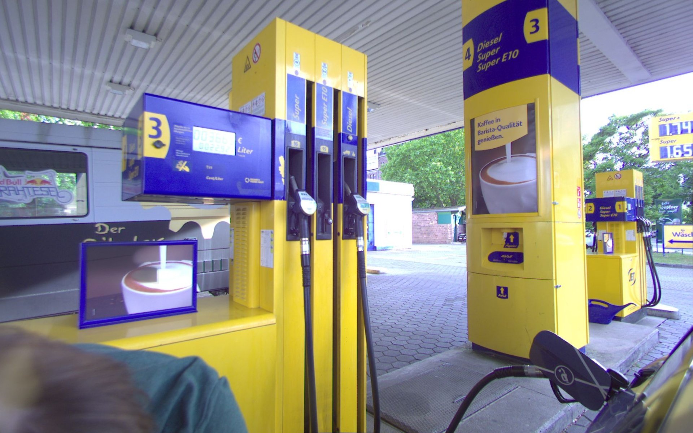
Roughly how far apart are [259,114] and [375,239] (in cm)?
2238

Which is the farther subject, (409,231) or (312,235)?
(409,231)

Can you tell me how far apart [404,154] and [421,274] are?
3031 cm

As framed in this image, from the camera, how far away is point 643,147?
81.3ft

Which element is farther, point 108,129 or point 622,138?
point 622,138

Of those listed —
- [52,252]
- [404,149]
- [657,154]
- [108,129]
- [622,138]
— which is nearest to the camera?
[52,252]

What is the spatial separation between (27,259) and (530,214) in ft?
17.5

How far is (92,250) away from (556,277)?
39.2 feet

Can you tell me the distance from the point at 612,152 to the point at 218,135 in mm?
31090

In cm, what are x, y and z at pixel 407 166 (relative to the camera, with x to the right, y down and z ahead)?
(722, -491, 3962)

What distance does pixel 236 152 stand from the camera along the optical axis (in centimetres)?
155

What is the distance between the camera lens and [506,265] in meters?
15.0

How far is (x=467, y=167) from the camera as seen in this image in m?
3.83

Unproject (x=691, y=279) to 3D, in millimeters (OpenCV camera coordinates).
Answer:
(11249, 2066, 11535)

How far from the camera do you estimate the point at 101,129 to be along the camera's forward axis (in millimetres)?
4634

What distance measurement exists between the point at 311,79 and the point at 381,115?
51 cm

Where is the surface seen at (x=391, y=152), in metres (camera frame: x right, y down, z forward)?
(5.77, -6.66, 41.66)

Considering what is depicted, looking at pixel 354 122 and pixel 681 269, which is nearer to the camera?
pixel 354 122

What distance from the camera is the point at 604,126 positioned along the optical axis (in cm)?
2286

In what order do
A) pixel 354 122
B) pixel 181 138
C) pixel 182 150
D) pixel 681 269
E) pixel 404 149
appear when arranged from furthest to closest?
1. pixel 404 149
2. pixel 681 269
3. pixel 354 122
4. pixel 182 150
5. pixel 181 138

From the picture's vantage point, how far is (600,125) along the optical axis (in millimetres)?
23795

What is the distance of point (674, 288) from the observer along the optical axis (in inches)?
365

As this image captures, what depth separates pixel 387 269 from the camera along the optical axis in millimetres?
12285
